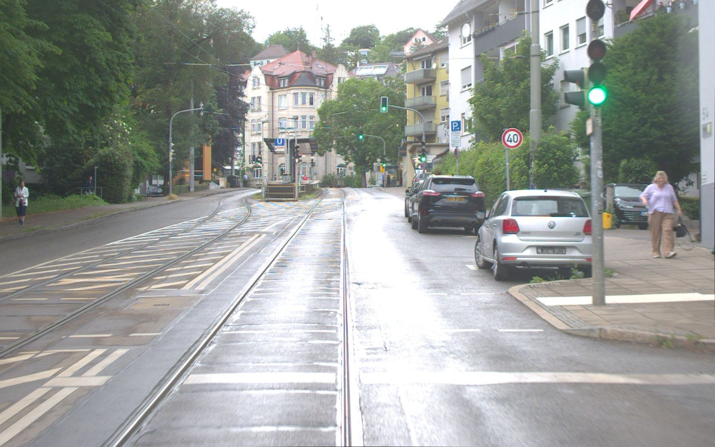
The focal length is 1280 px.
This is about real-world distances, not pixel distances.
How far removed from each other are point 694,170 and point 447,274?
2815 cm

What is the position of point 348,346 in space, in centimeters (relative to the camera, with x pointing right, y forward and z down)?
(-7, 1312, 131)

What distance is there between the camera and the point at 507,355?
483 inches

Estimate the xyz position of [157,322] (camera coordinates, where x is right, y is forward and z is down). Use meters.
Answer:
(-2.45, 15.80, 1.27)

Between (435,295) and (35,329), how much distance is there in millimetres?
6108

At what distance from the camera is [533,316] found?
1601 cm

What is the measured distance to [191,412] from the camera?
9.51 meters

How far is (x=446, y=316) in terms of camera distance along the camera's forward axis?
16002 mm

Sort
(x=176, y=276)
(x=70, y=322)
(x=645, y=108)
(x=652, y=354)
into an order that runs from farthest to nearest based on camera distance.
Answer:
(x=645, y=108)
(x=176, y=276)
(x=70, y=322)
(x=652, y=354)

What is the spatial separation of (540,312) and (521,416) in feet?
23.1

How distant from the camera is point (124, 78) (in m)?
49.9

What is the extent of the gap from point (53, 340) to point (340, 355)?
12.9 ft

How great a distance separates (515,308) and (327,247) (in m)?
14.5

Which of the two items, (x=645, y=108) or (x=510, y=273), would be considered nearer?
(x=510, y=273)

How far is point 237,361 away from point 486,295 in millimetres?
7321

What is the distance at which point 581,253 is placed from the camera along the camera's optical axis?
1996 cm

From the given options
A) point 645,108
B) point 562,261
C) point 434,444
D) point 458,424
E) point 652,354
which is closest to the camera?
point 434,444

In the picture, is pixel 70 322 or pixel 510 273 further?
pixel 510 273

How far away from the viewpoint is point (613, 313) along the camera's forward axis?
1576 cm

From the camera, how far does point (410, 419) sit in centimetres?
909

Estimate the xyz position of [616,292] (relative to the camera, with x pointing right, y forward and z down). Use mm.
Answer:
(3764, 18388, 1047)

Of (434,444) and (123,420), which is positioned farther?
(123,420)

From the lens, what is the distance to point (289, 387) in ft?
34.3
